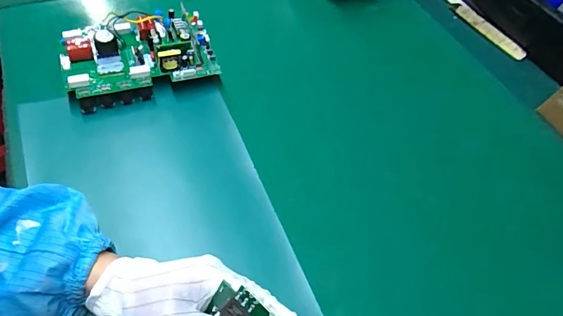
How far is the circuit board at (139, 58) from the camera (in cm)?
46.7
